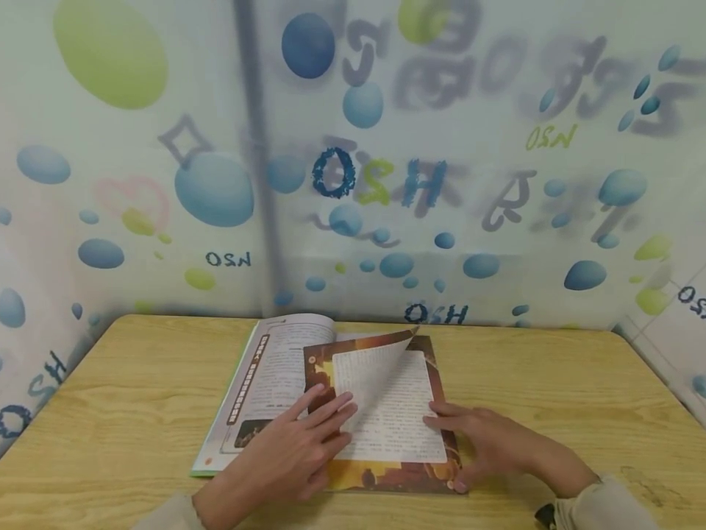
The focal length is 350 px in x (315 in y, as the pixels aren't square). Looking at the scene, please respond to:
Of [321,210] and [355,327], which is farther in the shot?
[355,327]

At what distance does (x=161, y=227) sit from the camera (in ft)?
1.841

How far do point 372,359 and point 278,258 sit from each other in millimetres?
252

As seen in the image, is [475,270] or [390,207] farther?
[475,270]

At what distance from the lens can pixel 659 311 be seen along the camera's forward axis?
24.92 inches

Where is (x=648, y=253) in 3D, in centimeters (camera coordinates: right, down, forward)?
(47.0, -2.0, 57.1)

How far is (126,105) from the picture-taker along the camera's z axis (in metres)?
0.444

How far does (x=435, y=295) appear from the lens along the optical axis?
2.188 feet

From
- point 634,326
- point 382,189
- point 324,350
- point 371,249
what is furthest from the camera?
point 634,326

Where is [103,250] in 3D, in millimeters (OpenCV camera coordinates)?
(-424, -28, 582)

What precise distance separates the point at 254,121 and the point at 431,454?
0.552m

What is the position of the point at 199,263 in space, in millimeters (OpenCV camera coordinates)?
(-272, -3, 611)

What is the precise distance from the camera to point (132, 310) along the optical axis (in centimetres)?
69.0

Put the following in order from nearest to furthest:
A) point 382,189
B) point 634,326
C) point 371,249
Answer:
1. point 382,189
2. point 371,249
3. point 634,326

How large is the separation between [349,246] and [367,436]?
32.1 centimetres

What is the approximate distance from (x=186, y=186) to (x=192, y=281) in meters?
0.215

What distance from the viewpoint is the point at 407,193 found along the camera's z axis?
1.716 feet

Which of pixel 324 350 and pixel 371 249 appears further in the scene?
pixel 371 249

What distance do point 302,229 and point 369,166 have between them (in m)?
0.159

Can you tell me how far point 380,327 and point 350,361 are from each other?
0.732 ft

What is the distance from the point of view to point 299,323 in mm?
616

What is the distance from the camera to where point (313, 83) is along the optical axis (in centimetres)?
44.4

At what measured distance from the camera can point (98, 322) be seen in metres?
0.652
